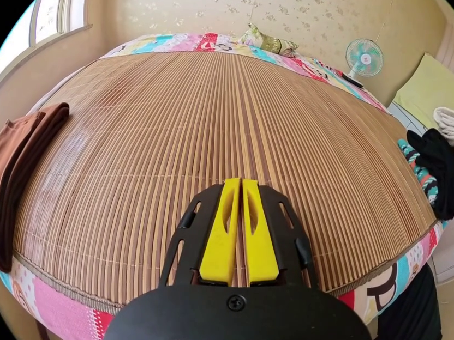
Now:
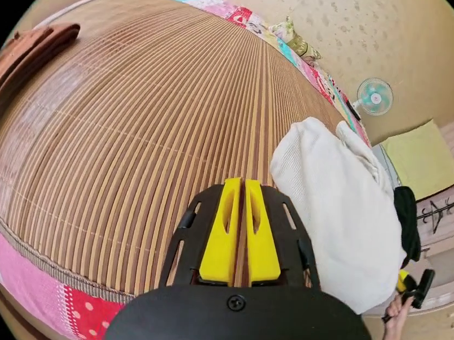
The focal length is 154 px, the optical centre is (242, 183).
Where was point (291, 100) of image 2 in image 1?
[279, 94]
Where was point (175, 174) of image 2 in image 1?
[172, 195]
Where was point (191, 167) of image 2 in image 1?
[185, 185]
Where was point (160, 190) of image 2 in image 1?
[160, 213]
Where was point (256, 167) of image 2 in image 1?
[254, 165]
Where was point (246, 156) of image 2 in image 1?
[241, 159]
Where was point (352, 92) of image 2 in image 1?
[342, 64]
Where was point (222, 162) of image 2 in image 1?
[216, 173]
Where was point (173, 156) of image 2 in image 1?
[167, 181]
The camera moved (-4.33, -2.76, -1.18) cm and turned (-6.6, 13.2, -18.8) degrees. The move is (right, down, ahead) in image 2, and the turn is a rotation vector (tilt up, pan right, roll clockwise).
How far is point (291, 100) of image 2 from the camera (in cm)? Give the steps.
Same point in image 1: (279, 94)
Lens distortion: too large to triangulate
Estimated depth ≈ 41.4 cm
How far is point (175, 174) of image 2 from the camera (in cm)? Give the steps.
Same point in image 1: (172, 195)
Lens distortion: small
With the camera's turn undone = (172, 195) rotated by (6.6, -13.2, 18.8) degrees = (126, 145)
Disparity in x = 126 - 175 = -49 px
Pixels from centre = 126 - 242 = -116 px
Depth = (focal length × move right - pixels from centre × move ahead) / disparity = (154 × (-4.33) - (-116) × (-1.18)) / (-49) = (-666.82 - 136.88) / (-49) = -803.7 / (-49) = 16.4 cm
